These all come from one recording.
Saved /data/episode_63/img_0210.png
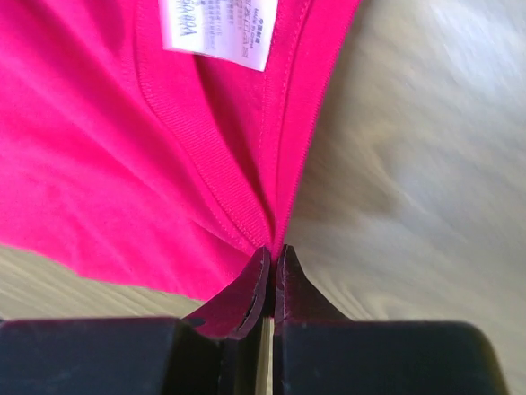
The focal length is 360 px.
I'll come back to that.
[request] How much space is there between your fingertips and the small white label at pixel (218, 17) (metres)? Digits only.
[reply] 0.093
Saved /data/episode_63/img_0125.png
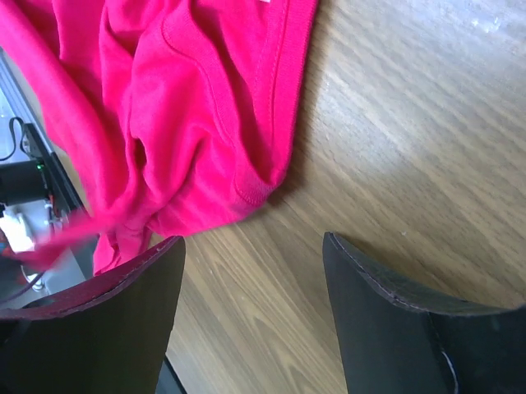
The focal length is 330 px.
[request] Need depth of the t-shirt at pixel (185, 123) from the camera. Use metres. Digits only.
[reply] 0.187
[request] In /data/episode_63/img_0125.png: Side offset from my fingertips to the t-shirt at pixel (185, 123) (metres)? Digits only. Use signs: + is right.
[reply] -0.040
